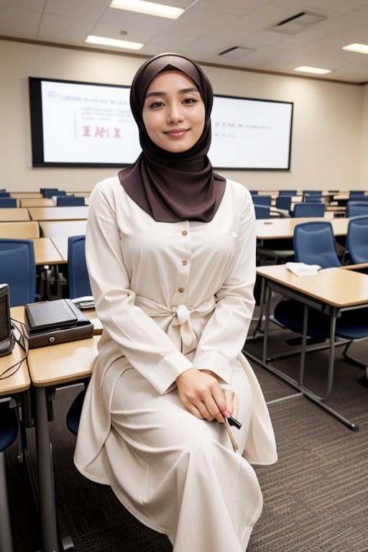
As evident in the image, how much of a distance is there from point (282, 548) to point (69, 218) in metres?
3.61

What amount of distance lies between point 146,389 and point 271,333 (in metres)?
2.49

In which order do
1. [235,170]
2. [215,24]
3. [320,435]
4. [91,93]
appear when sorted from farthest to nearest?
[235,170], [91,93], [215,24], [320,435]

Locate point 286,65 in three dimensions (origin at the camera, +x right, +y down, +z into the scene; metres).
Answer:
(2.10, -4.33, 9.04)

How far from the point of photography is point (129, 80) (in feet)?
27.6

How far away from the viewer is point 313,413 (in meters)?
2.44

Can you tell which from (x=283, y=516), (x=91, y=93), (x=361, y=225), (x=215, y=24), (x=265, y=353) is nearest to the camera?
(x=283, y=516)

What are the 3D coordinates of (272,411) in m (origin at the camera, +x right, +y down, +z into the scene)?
(0.50, 0.76, 2.46)

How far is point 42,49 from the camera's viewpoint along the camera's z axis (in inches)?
298

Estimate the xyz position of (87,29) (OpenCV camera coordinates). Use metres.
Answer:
(-1.50, -3.83, 6.82)

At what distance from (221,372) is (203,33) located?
7.05 metres

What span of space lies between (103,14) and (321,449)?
20.8 feet

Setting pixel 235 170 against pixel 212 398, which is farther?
pixel 235 170

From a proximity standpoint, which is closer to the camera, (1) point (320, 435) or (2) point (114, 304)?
(2) point (114, 304)

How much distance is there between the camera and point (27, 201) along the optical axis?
20.4 ft

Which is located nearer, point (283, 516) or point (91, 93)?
point (283, 516)

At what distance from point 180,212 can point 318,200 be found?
746cm

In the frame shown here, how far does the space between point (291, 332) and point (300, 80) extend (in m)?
8.36

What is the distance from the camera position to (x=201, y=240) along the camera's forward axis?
137 centimetres

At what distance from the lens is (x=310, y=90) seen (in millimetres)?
10281

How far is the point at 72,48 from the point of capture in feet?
25.5

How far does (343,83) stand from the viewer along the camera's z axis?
35.2ft

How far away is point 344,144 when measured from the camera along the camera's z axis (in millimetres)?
11094
